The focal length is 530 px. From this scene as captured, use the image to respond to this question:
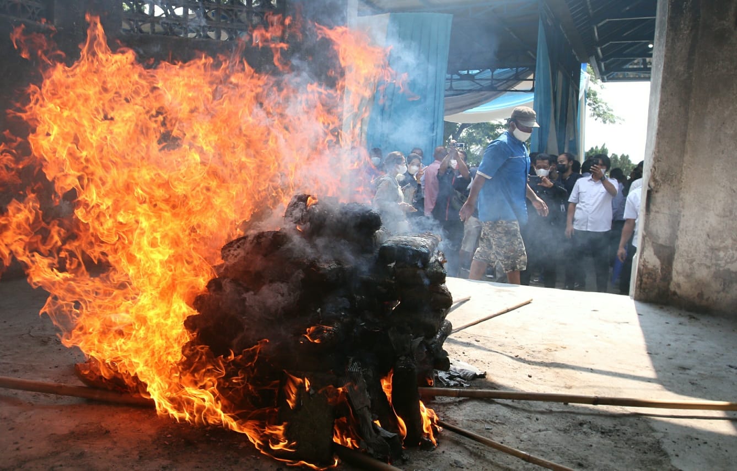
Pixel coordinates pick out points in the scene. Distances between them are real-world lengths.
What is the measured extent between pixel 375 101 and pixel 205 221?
7.65 metres

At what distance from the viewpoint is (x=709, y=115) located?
6.58 m

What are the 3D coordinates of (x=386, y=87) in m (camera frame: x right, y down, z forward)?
(0.40, -3.29, 11.77)

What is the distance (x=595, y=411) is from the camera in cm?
393

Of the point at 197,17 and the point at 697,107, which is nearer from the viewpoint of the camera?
the point at 697,107

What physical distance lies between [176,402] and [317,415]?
1.05 meters

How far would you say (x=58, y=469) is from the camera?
110 inches

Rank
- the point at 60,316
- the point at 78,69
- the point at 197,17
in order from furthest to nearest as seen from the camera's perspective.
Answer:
the point at 197,17 → the point at 78,69 → the point at 60,316

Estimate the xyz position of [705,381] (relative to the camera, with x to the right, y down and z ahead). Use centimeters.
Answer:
(291, 126, 457)

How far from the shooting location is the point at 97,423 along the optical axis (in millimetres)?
3352

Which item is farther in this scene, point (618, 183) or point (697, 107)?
point (618, 183)

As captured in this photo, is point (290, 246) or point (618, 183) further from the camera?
point (618, 183)

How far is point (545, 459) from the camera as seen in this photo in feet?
10.5

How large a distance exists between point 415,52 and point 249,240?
954 cm

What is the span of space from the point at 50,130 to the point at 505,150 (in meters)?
6.13

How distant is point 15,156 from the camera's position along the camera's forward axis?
24.8 ft

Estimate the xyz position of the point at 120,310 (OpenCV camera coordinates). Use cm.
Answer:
(-219, 67, 469)

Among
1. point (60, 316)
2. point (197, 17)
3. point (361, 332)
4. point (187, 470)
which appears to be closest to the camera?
point (187, 470)

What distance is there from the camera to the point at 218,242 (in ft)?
15.1

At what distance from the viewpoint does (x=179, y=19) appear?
333 inches

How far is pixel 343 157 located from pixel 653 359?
221 inches

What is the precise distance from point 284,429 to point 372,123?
920cm

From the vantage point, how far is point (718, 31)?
6.48m
